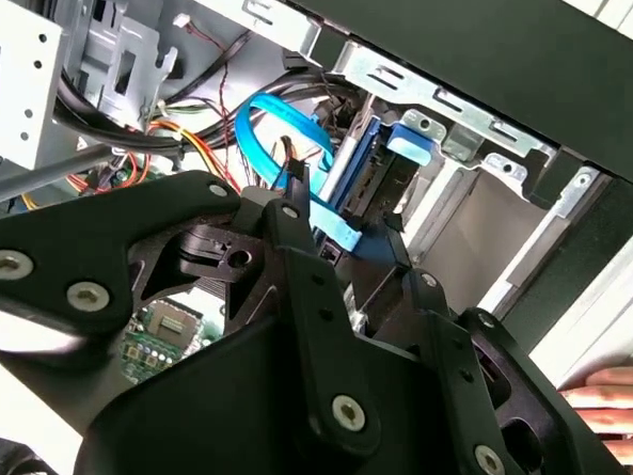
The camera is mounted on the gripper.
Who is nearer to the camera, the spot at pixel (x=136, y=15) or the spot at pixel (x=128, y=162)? the spot at pixel (x=136, y=15)
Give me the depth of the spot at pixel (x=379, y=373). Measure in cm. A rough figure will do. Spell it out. eight centimetres
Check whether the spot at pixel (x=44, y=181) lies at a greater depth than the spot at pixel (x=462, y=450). yep
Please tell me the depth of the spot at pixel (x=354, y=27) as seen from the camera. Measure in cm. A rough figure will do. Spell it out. fourteen centimetres
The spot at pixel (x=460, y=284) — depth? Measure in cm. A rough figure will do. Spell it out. twenty-six centimetres
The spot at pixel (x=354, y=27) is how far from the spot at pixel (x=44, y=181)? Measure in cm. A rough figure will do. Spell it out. twenty centimetres
